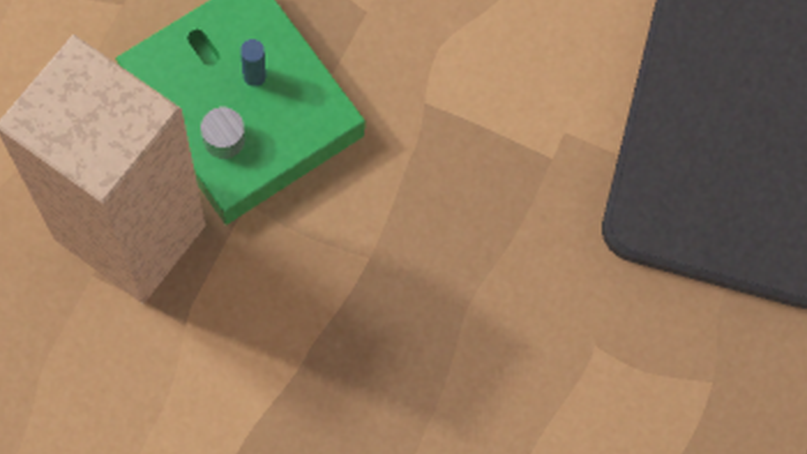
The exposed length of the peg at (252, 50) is 2.1 cm.
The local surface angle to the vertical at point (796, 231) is 90 deg.
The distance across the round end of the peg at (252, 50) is 0.8 cm.
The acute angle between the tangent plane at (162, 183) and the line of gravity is 0 deg.
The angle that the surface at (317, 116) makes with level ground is 0 deg.
